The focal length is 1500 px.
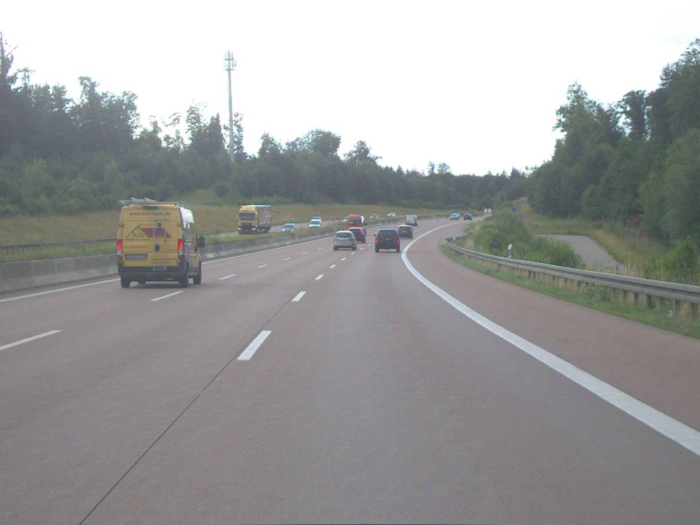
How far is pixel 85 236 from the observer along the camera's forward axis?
5789 cm

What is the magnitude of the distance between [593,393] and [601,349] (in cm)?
609

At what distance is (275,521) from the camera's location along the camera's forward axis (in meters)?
8.25

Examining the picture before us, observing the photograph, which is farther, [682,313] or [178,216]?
[178,216]

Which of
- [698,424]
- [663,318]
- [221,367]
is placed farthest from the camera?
[663,318]

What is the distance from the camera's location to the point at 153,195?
4326 centimetres

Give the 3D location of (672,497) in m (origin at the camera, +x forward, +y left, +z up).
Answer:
(8.95, -1.93, -1.39)

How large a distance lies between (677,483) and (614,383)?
6.58m

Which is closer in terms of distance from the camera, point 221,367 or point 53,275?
point 221,367

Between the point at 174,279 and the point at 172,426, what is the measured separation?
3192 centimetres

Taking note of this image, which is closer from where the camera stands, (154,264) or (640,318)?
(640,318)

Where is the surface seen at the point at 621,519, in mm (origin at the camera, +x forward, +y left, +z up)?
(8302, -1507, -1413)

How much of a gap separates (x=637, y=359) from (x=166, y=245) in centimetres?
2548

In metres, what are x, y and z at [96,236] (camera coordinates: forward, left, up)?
(63.20, 10.69, 1.07)

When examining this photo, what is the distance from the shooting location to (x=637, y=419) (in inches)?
508

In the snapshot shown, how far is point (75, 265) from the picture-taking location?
49.6 metres

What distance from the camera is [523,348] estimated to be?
69.6 feet

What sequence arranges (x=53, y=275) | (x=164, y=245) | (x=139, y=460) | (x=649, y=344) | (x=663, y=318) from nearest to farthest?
(x=139, y=460)
(x=649, y=344)
(x=663, y=318)
(x=164, y=245)
(x=53, y=275)

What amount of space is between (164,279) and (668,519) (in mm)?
36353

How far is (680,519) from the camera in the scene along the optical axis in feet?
27.1

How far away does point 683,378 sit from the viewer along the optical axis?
16685 millimetres

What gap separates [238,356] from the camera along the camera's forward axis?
1957 cm

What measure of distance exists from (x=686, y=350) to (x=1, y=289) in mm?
22932
